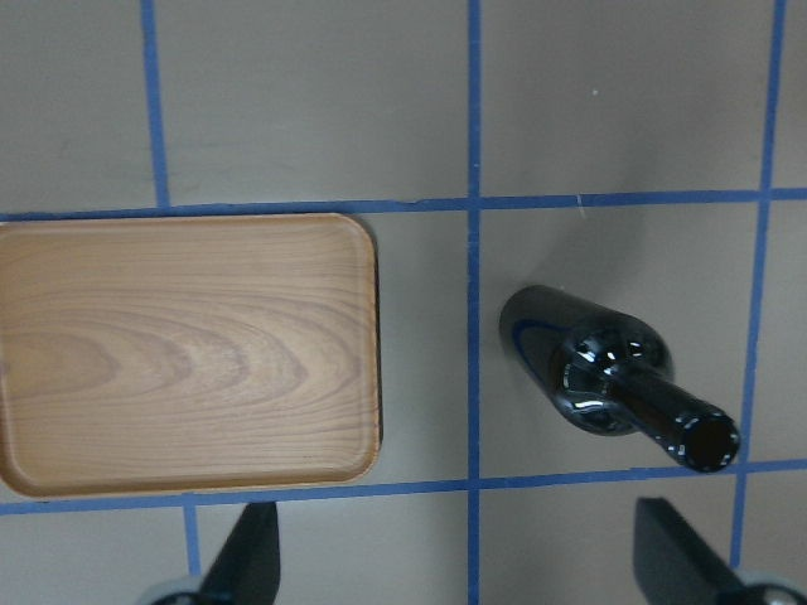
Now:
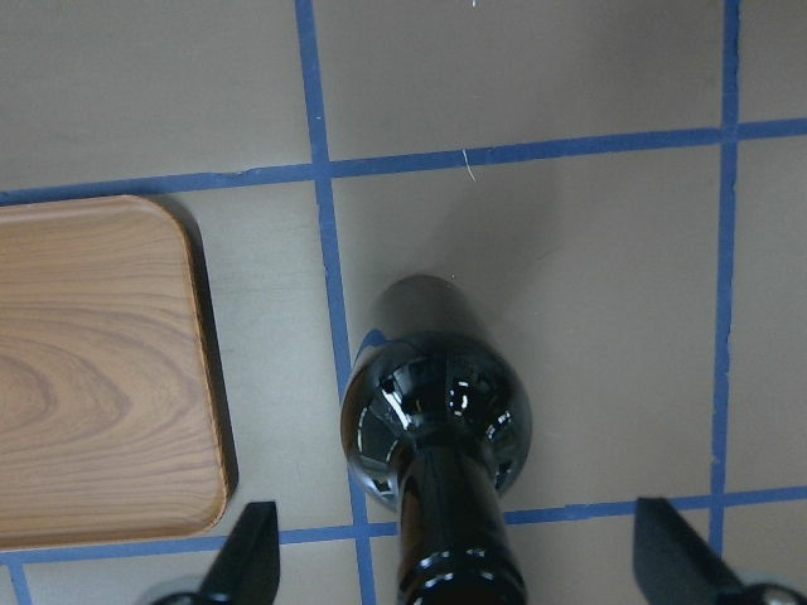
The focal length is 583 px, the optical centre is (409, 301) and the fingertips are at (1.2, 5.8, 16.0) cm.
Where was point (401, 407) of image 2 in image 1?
[596, 360]
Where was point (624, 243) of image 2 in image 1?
[686, 270]
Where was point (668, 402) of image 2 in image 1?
[711, 390]
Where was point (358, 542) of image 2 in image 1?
[470, 493]
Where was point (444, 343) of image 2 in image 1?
[615, 319]
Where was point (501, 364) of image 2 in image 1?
[651, 333]
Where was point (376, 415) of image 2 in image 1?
[578, 367]
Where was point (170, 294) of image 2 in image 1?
[351, 290]
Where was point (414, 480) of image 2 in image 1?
[633, 393]
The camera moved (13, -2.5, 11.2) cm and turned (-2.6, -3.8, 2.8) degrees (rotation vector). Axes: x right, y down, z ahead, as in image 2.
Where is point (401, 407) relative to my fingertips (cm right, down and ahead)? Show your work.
In image 1: (596, 360)
Lens distortion: small
With the camera's turn undone = (596, 360) rotated by (2.6, 3.8, -2.8) degrees = (641, 324)
Shift in x = 641 - 401 = 240 px
Pixels from centre = 641 - 409 = 232 px
Depth = (focal length * move right - pixels from centre * move ahead) / shift = (583 * 13 - 232 * 11.2) / 240 = (7579 - 2598.4) / 240 = 4980.6 / 240 = 20.8 cm
Right of the camera = (x - centre x) * depth / focal length = (401 - 409) * 20.8 / 583 = -0.3 cm
Down from the camera = (y - centre y) * depth / focal length = (407 - 301) * 20.8 / 583 = 3.8 cm
Offset = (right, down, depth) - fingertips = (-0.3, 3.8, 20.8) - (1.2, 5.8, 16.0) = (-1.5, -2.0, 4.8) cm
If I closed now, would that point be between the fingertips? no
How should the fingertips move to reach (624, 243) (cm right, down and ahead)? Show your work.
In image 1: (686, 270)
Lens distortion: small
With the camera's turn undone = (686, 270) rotated by (2.6, 3.8, -2.8) degrees = (734, 227)
Shift in x = 734 - 624 = 110 px
Pixels from centre = 734 - 409 = 325 px
Depth = (focal length * move right - pixels from centre * move ahead) / shift = (583 * 13 - 325 * 11.2) / 110 = (7579 - 3640) / 110 = 3939 / 110 = 35.8 cm
Right of the camera = (x - centre x) * depth / focal length = (624 - 409) * 35.8 / 583 = 13.2 cm
Down from the camera = (y - centre y) * depth / focal length = (243 - 301) * 35.8 / 583 = -3.6 cm
Offset = (right, down, depth) - fingertips = (13.2, -3.6, 35.8) - (1.2, 5.8, 16.0) = (12.0, -9.4, 19.8) cm
If I closed now, would that point be between the fingertips? no
